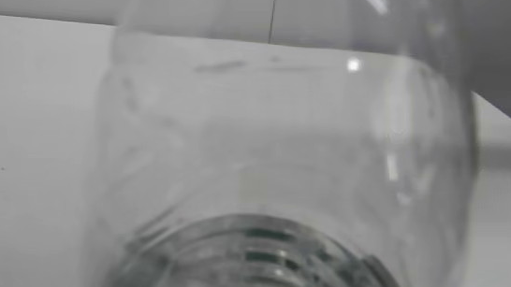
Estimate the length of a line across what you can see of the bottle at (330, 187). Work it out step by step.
Actual span ≈ 25.0 cm
Edges: (89, 187), (471, 187)
Span in pixels = 471 − 89 = 382 px
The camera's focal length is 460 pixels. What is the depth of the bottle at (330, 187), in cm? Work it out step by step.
Distance from the camera = focal length × actual span / span in pixels = 460 × 25.0 / 382 = 30.1 cm
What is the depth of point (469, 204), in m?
0.29
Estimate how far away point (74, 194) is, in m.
0.26
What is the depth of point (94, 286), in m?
0.20
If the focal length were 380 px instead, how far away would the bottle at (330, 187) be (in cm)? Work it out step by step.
Distance from the camera = focal length × actual span / span in pixels = 380 × 25.0 / 382 = 24.9 cm
